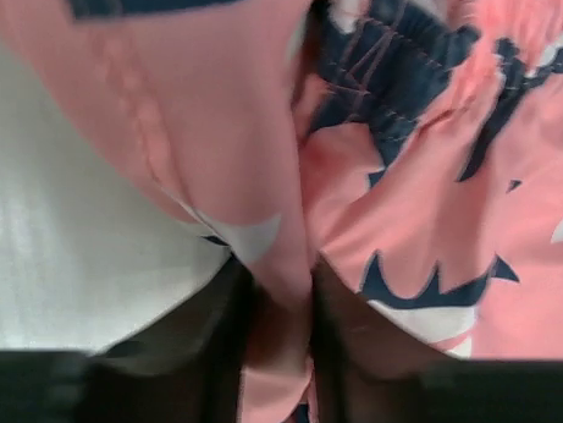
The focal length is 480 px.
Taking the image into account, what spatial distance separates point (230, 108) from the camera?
108mm

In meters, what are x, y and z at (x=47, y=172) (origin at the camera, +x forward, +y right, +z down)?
(0.133, -0.066, -0.011)

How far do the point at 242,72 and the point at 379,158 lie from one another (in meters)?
0.042

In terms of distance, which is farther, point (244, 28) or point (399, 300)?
point (399, 300)

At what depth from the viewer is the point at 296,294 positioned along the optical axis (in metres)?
0.119

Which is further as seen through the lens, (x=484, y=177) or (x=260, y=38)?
(x=484, y=177)

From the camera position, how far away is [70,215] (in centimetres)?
14.0

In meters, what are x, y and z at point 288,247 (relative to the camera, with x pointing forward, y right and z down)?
(0.119, 0.002, 0.009)

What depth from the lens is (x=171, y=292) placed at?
16.1 cm

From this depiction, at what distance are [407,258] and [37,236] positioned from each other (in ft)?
0.373

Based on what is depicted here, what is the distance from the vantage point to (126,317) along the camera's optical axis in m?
0.159

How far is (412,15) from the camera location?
4.55 inches

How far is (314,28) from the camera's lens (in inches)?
4.60

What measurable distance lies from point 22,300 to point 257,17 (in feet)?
0.357

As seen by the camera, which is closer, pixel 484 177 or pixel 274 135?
pixel 274 135

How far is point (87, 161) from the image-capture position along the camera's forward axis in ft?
0.446

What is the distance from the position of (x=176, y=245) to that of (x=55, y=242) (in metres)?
0.036

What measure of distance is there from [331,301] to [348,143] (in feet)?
0.141

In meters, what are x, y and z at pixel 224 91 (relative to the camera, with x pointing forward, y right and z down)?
(0.106, -0.013, -0.026)

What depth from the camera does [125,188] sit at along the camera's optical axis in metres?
0.143

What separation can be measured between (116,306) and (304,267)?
2.88 inches
